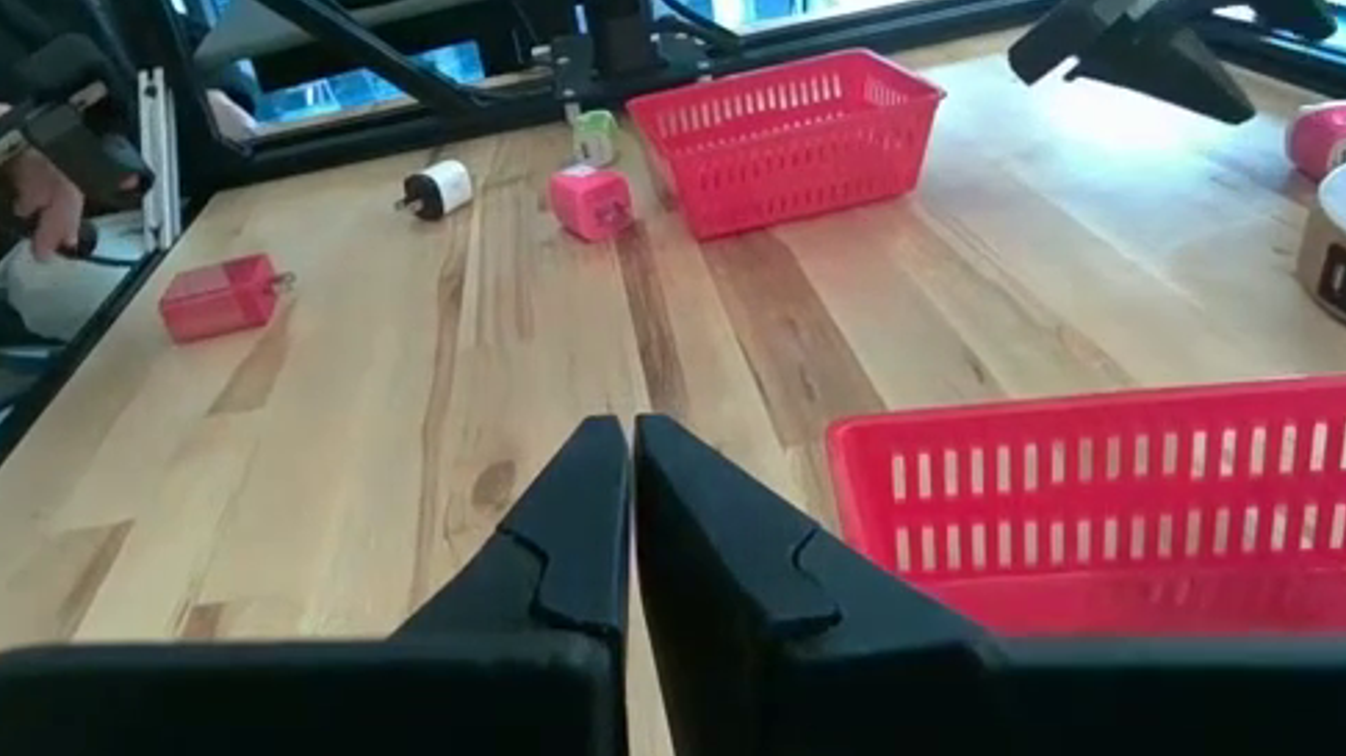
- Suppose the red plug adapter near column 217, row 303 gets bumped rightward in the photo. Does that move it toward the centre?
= yes
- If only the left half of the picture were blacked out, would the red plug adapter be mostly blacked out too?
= yes
